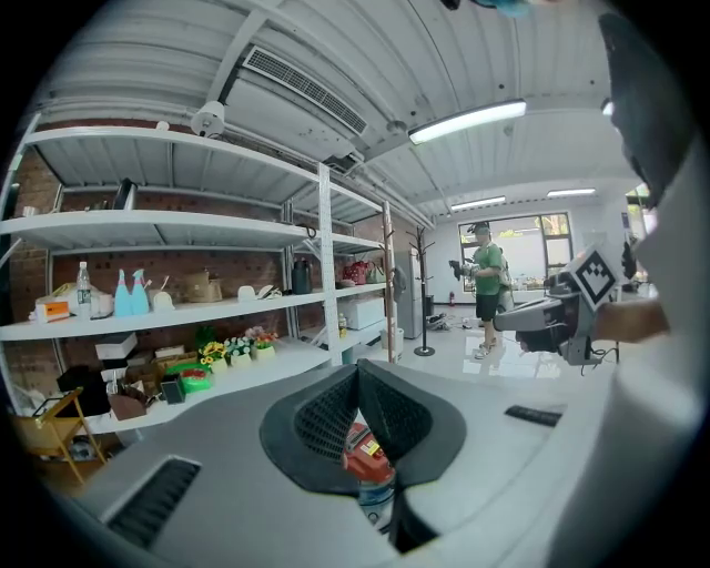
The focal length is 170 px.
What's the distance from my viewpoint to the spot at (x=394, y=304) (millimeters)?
1881

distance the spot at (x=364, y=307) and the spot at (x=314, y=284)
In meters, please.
0.649

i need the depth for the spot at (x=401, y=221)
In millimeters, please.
3817

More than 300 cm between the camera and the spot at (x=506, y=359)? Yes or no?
No.

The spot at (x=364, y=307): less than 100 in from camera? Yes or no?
Yes.

